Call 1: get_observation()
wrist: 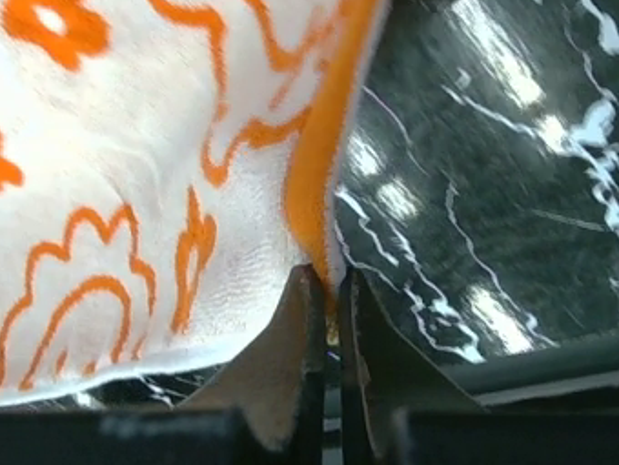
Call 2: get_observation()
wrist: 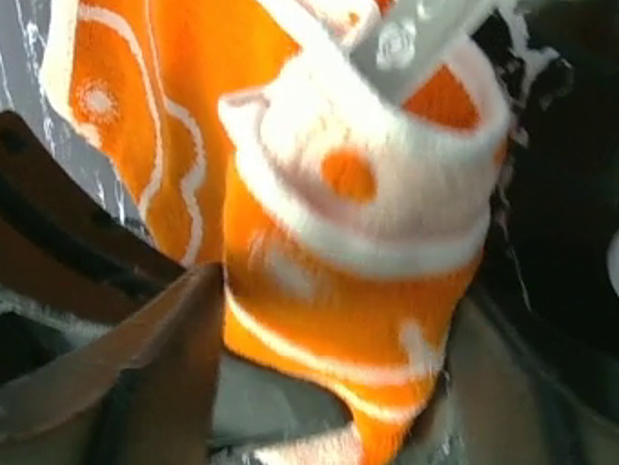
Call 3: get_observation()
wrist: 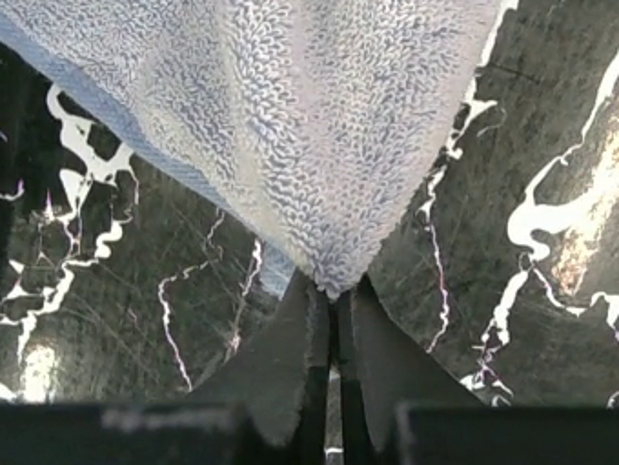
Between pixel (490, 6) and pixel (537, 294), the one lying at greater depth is pixel (537, 294).
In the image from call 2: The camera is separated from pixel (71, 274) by 18.0 cm.
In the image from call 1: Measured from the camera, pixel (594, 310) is 26.8 cm away.
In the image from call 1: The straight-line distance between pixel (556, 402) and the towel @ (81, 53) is 24.7 cm.
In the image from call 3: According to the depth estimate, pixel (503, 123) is 18.8 cm from the camera.
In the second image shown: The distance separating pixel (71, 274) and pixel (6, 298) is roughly 1.8 cm.
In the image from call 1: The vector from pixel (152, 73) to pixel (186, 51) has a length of 2.1 cm.
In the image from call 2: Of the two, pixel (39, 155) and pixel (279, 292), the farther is pixel (39, 155).
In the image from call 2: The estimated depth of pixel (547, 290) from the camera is 13.1 cm.
